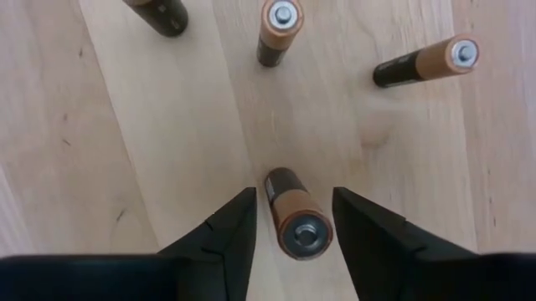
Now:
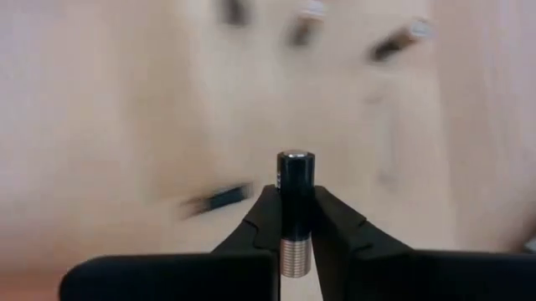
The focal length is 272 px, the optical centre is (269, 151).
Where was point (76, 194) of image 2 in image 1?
out of view
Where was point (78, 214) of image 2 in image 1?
out of view
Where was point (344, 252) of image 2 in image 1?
on the gripper
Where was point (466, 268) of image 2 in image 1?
on the gripper
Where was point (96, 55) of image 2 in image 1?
out of view
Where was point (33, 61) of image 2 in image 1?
out of view
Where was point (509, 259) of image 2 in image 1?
on the gripper
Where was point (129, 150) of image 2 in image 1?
out of view
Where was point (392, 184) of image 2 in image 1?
hidden
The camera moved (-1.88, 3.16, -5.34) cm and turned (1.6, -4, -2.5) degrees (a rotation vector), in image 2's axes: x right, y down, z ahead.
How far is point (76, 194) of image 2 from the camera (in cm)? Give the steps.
Match in image 1: out of view, so can't triangulate
Estimated depth ≈ 17.2 cm
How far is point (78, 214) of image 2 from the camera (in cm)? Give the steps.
Match in image 1: out of view, so can't triangulate
Estimated depth ≈ 17.3 cm
